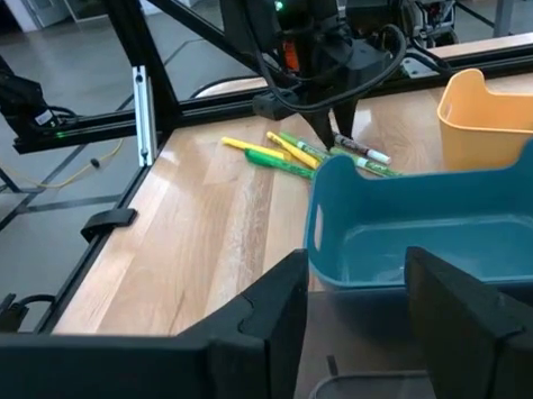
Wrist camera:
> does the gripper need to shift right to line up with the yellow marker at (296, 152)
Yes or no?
No.
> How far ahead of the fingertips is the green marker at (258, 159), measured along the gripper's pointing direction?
35.9 cm.
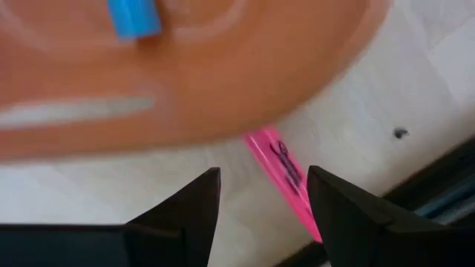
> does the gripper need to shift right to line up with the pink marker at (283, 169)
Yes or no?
Yes.
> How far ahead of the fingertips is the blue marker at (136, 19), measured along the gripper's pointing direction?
1.7 cm.
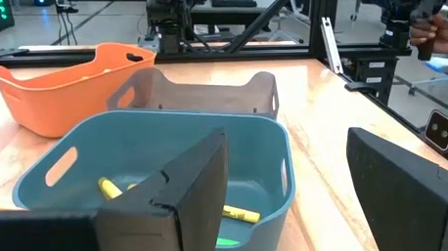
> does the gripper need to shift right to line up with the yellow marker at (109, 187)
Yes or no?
No.
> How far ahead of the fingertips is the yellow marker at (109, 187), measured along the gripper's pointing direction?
16.7 cm.
